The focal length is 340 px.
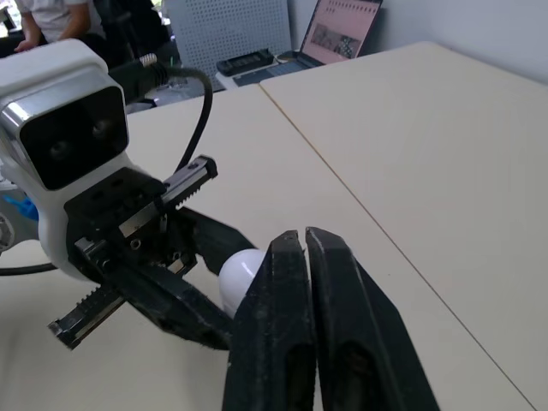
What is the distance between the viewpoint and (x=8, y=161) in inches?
4.88

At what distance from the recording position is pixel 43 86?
115 mm

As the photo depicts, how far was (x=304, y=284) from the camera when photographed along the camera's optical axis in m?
0.07

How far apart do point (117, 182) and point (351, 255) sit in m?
0.12

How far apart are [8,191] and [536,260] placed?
1.300 feet

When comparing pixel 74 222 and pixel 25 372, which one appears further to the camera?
pixel 25 372

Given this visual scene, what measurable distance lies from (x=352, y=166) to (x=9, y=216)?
0.35m

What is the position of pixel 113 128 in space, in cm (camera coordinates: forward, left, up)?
(13.9, 6.8, 3.2)

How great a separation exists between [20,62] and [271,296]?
4.98 inches

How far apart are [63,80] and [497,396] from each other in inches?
11.91

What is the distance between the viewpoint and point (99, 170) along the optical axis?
0.15m

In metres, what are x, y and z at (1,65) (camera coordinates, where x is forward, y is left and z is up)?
(0.116, 0.096, 0.049)

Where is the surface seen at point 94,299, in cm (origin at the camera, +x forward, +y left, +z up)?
(14.8, 8.1, -4.2)

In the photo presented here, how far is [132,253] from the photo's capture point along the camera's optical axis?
0.483ft

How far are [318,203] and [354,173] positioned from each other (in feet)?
0.23

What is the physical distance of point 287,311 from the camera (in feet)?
0.20

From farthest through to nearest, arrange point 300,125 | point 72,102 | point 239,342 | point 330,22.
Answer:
point 330,22
point 300,125
point 72,102
point 239,342

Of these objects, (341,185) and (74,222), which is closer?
(74,222)

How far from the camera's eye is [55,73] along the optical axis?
4.64 inches

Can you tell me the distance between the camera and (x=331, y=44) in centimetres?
105.6

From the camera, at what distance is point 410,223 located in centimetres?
34.3

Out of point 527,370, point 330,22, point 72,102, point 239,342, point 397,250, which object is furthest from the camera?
point 330,22

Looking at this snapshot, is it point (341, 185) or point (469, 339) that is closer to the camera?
point (469, 339)
